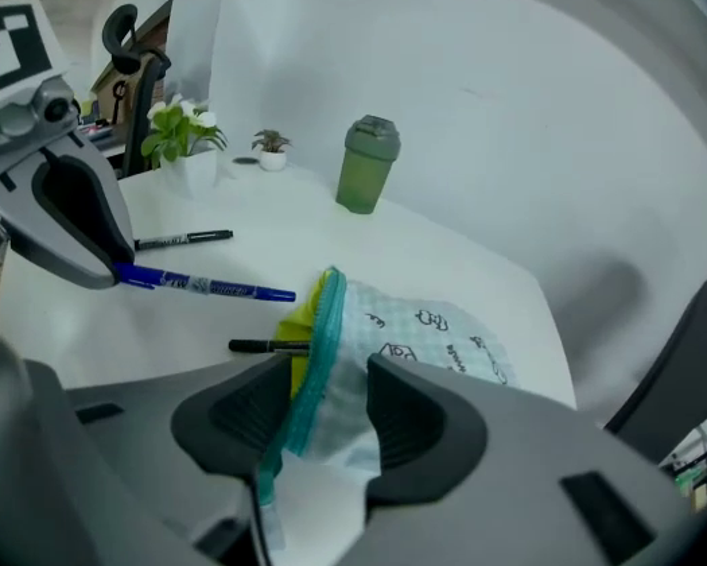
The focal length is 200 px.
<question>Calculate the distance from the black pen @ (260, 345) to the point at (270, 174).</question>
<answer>38.0 cm</answer>
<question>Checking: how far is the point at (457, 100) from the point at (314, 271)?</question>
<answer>46.6 cm</answer>
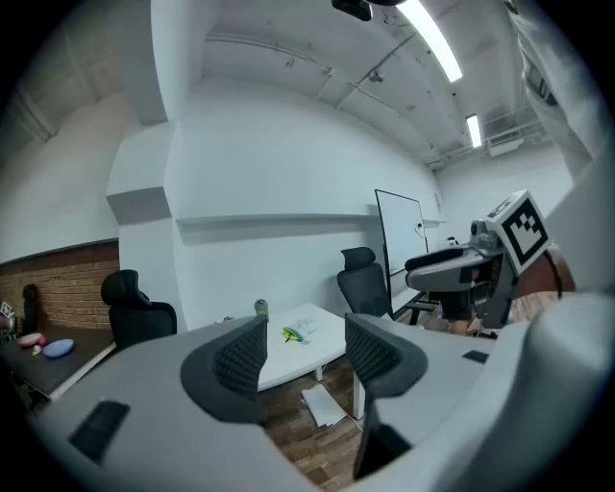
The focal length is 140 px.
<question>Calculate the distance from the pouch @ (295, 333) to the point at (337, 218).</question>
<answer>115.0 cm</answer>
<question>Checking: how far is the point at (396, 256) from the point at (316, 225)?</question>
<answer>91.6 cm</answer>
